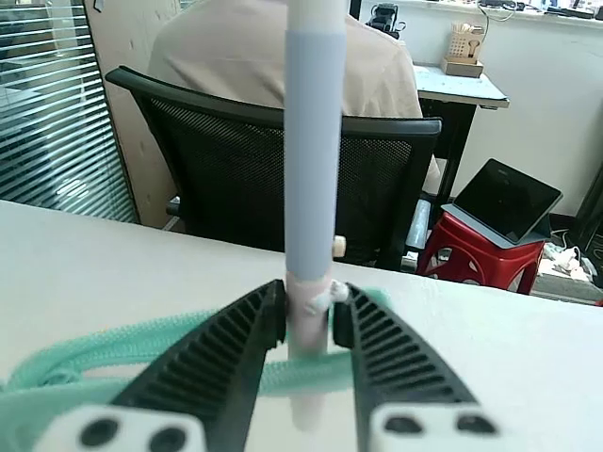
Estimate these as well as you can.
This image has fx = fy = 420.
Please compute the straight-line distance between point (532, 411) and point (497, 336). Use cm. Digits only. 9.2
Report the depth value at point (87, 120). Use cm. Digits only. 111.0
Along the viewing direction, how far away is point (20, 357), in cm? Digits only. 37.3
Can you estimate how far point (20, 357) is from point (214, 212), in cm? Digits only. 44.3
